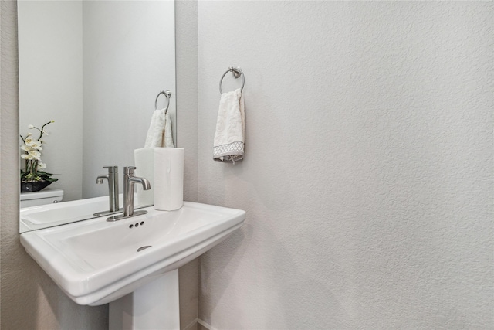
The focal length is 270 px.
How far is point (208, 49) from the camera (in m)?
1.231
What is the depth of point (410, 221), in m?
0.797
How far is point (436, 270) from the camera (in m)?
0.763
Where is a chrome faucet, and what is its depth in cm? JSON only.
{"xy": [130, 193], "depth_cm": 95.2}
